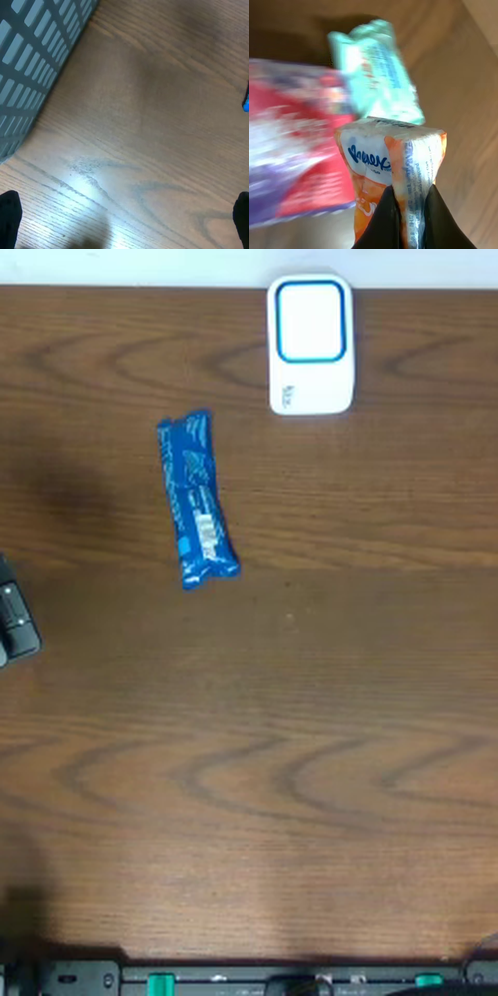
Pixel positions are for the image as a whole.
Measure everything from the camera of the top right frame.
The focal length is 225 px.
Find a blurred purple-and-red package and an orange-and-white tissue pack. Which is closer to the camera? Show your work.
Blurred purple-and-red package: at (256, 145), depth: about 15.8 cm
Orange-and-white tissue pack: at (387, 166), depth: about 8.8 cm
Comparison: 8.8 < 15.8
Closer to the camera: orange-and-white tissue pack
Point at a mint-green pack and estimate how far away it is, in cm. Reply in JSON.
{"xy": [377, 69], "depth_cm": 23.4}
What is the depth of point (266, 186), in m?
0.162
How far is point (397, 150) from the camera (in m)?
0.079
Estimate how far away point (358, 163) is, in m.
0.101
